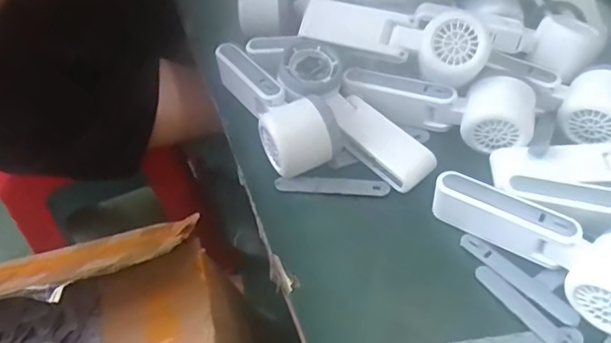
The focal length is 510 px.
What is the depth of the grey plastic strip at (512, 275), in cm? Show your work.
Endpoints: (463, 235), (578, 323)
Real size ≈ 10.6 cm
Apparent size = √((578 - 463)² + (323 - 235)²) = 145 px
Depth = focal length · real size / apparent size = 510 · 10.6 / 145 = 37.3 cm
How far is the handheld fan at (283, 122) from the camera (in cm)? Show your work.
Endpoints: (230, 43), (307, 171)
Real size ≈ 13.5 cm
Apparent size = √((307 - 230)² + (171 - 43)²) = 149 px
Depth = focal length · real size / apparent size = 510 · 13.5 / 149 = 46.2 cm
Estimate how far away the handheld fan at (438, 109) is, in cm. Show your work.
Endpoints: (343, 93), (535, 104)
Real size ≈ 16.9 cm
Apparent size = √((535 - 343)² + (104 - 93)²) = 192 px
Depth = focal length · real size / apparent size = 510 · 16.9 / 192 = 44.9 cm
